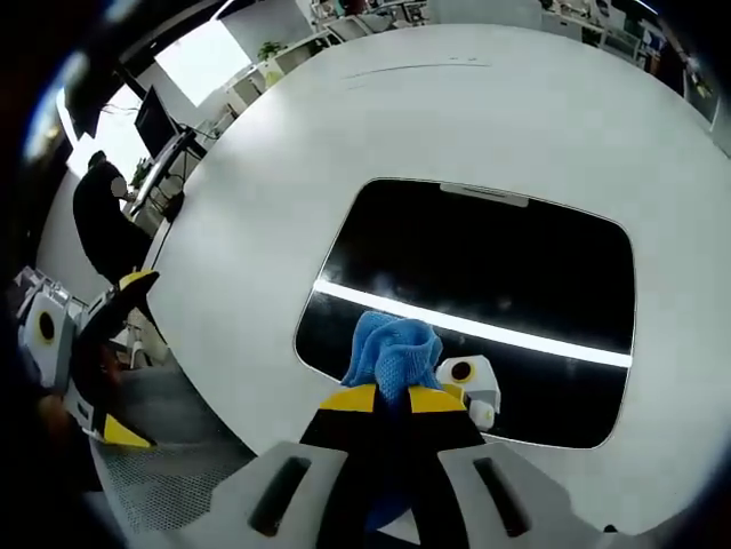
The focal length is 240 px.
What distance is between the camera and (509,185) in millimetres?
159

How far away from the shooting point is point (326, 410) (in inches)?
3.11

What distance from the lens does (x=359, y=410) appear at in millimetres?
80

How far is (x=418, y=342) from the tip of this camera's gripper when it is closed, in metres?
0.03

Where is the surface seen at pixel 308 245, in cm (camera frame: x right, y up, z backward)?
(-6.0, 2.8, -20.2)

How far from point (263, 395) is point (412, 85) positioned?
1.403 ft

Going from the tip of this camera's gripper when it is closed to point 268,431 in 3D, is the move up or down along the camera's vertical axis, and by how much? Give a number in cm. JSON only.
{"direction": "down", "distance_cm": 6.7}

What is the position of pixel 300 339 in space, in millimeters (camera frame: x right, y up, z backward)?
(-55, -44, -164)

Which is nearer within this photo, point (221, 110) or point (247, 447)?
point (247, 447)

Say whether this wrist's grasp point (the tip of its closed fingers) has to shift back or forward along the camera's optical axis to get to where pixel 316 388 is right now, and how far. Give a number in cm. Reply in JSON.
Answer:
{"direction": "forward", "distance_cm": 2.3}

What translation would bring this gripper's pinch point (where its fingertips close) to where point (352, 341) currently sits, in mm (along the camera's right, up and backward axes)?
(-27, 14, -23)

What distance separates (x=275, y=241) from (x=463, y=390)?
205 mm

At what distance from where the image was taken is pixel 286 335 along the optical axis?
17.6cm

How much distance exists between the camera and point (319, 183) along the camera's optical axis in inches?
9.20

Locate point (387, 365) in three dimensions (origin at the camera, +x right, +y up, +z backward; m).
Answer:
(0.005, -0.040, -0.105)

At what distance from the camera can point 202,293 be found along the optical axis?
241 millimetres

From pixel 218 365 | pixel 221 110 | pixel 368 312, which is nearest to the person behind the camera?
pixel 368 312

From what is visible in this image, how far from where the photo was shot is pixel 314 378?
0.15 m

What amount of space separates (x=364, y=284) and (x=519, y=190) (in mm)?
139

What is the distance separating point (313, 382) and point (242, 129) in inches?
25.28

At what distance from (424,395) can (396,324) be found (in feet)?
0.12

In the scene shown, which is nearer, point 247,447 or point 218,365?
point 247,447

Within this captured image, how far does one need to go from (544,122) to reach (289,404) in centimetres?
36.0

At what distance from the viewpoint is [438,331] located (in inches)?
5.31

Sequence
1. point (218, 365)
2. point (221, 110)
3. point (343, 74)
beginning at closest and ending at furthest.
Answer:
point (218, 365), point (343, 74), point (221, 110)

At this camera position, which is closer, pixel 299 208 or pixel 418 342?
pixel 418 342

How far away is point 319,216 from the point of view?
0.697 ft
